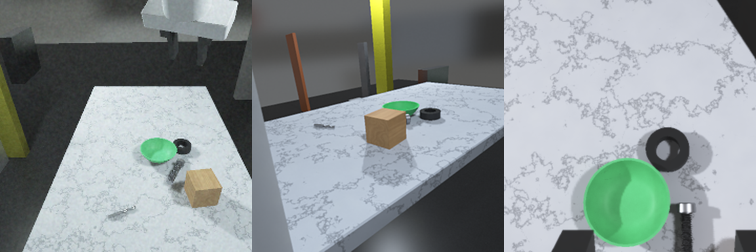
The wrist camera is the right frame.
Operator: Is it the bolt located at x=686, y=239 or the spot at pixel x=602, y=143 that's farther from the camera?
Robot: The spot at pixel x=602, y=143
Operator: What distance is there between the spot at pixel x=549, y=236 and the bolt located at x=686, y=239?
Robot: Roughly 180 millimeters
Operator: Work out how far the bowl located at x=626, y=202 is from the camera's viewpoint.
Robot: Roughly 435 millimeters
